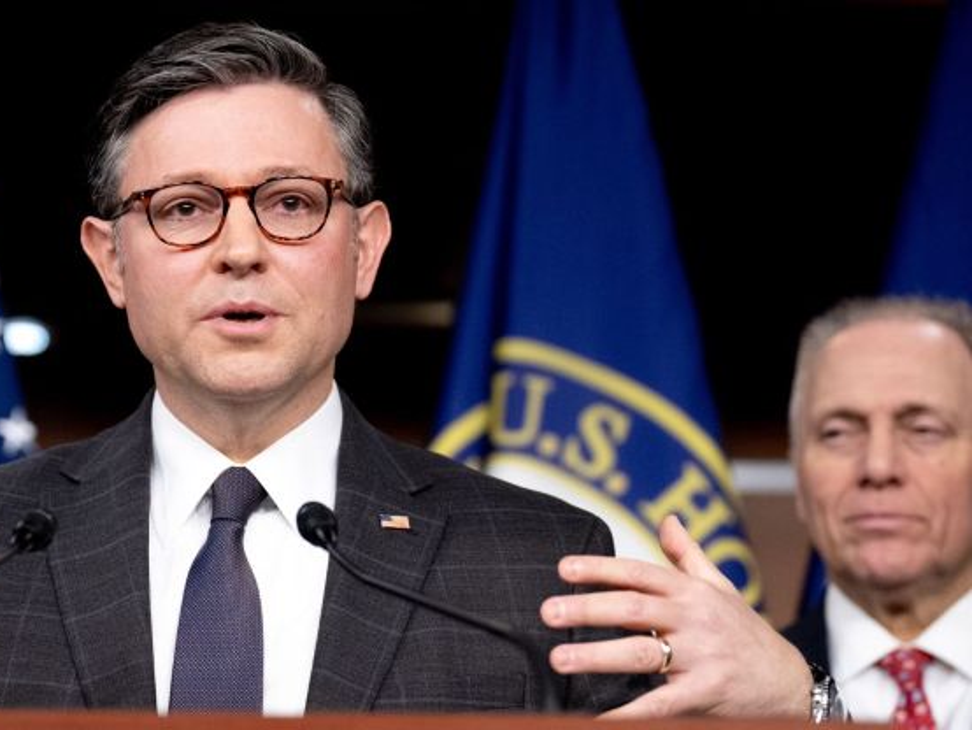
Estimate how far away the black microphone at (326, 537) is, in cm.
325.2
